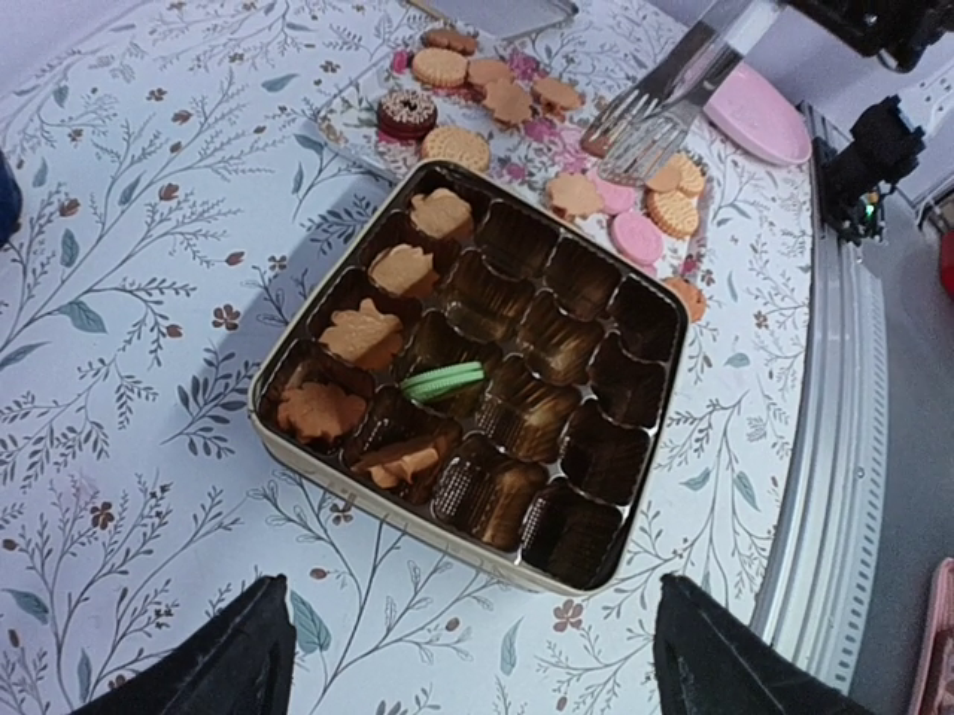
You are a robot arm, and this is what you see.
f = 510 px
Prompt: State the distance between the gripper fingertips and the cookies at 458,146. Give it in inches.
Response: 12.2 in, roughly.

